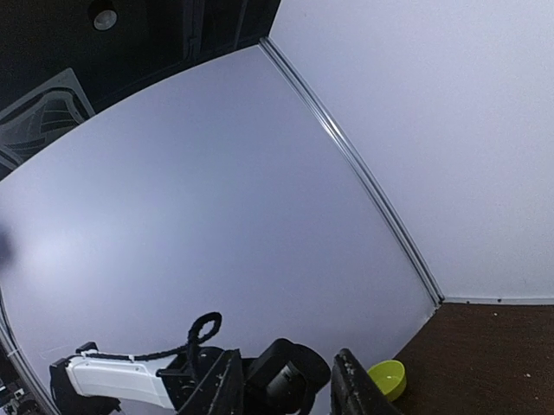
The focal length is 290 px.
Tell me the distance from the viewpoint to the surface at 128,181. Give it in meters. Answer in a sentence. The range from the camera to the surface at 128,181 is 0.621 meters.
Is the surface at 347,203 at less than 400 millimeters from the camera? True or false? False
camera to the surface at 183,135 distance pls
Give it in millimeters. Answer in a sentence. The range from the camera to the surface at 183,135 is 681 millimeters.
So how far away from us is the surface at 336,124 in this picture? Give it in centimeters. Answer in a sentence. From where the picture was taken, the surface at 336,124 is about 78.7 centimeters away.
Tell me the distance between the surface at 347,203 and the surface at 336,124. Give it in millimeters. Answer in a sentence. The surface at 336,124 lies at a distance from the surface at 347,203 of about 224 millimeters.
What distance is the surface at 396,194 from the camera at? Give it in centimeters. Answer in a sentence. The camera sees the surface at 396,194 at a depth of 73.4 centimeters.
